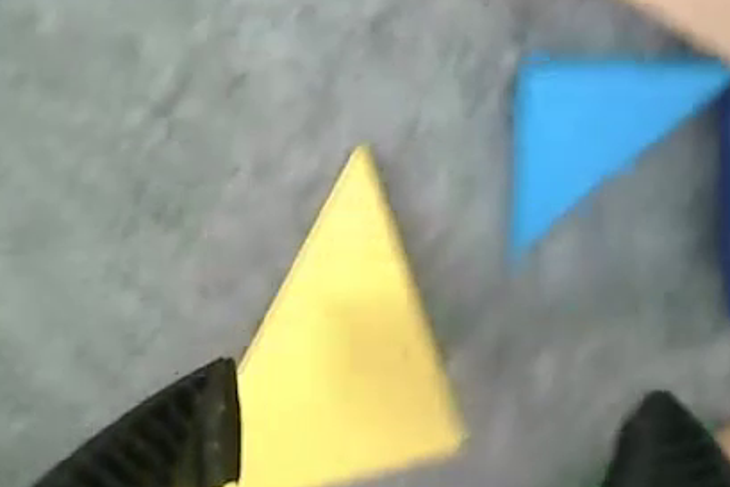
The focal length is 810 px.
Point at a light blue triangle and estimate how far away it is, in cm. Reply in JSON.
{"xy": [588, 127], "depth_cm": 14.2}
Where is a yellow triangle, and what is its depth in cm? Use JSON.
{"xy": [336, 352], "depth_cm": 16.8}
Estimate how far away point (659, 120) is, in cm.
14.2
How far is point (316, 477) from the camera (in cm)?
18.2
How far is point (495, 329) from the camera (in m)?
0.169
